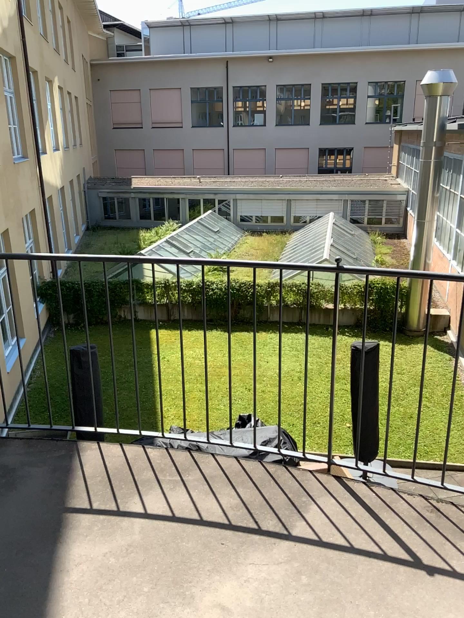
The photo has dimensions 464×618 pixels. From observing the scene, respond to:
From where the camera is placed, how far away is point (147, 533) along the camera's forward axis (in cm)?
212

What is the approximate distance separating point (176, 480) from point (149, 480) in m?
0.13

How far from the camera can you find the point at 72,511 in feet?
7.33

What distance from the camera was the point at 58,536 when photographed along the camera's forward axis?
2105 millimetres

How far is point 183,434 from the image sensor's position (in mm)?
2764

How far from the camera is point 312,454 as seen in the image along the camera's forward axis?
101 inches

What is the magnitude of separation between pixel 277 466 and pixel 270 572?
0.62m

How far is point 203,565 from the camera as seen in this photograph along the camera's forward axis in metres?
1.96

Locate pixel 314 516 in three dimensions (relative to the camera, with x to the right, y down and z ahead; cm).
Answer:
(35, 91, 218)

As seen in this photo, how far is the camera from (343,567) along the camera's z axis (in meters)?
1.94

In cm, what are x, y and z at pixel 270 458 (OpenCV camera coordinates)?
(20, 77, 254)

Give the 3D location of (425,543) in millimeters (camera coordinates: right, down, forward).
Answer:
(763, 947, 2021)

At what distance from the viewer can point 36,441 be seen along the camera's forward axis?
2752 mm

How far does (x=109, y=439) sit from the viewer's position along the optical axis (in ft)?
8.98
